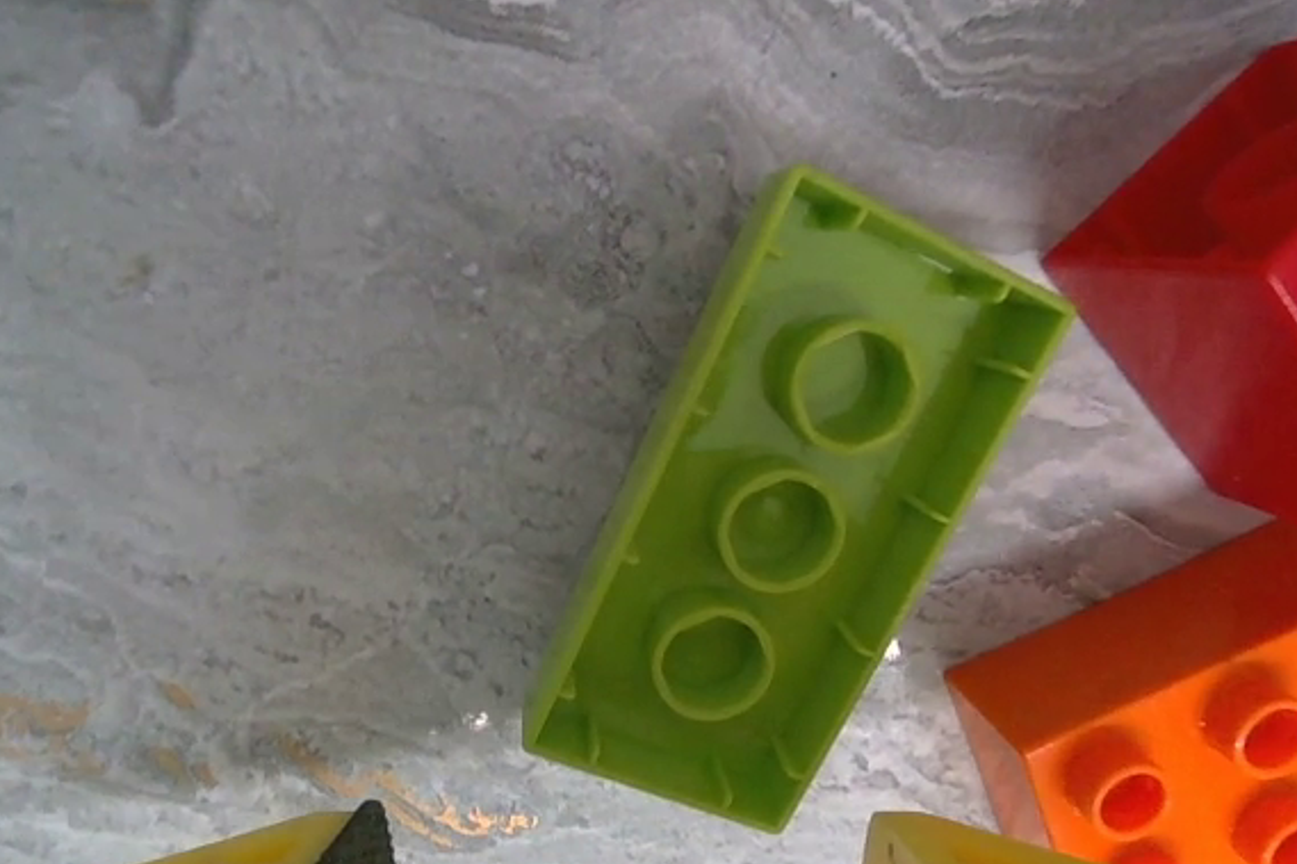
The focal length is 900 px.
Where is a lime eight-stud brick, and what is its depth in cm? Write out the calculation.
Location: (862, 363)
Edges: (638, 786), (929, 231)
Size in the image = √((929 - 638)² + (786 - 231)²) = 627 px
Actual size ≈ 6.4 cm
Depth = focal length × actual size / size in the image = 900 × 6.4 / 627 = 9.2 cm
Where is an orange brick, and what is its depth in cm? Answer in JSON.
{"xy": [1147, 735], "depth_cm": 9.5}
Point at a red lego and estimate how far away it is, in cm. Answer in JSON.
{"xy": [1197, 272], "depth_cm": 7.5}
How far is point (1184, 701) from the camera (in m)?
0.094
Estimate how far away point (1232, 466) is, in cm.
9.8
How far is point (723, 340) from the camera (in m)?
0.088
